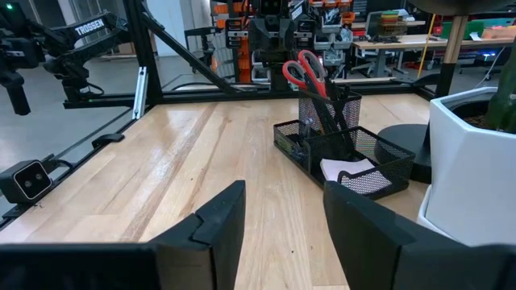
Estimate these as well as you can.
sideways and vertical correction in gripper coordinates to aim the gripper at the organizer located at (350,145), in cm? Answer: 13.2 cm right, 8.7 cm down
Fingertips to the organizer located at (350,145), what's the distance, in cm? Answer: approx. 32.7 cm
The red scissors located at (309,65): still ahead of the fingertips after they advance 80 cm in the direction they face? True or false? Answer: false
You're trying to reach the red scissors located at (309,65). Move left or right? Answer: right
